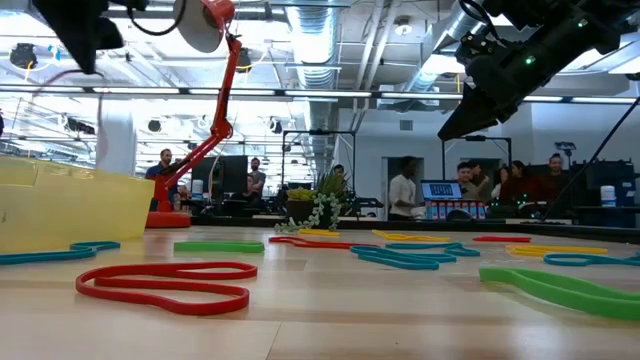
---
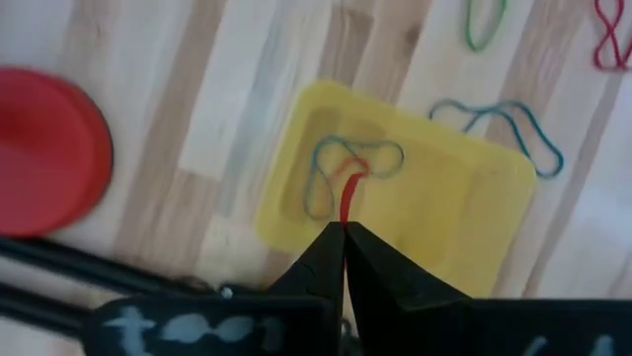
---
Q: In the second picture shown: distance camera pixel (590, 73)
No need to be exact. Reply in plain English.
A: It's 30 cm away.
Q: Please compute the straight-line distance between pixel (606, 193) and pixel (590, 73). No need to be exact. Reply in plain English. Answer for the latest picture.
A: Just about 11 cm.
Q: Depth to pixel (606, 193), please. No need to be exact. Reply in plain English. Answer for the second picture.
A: 31 cm or so.
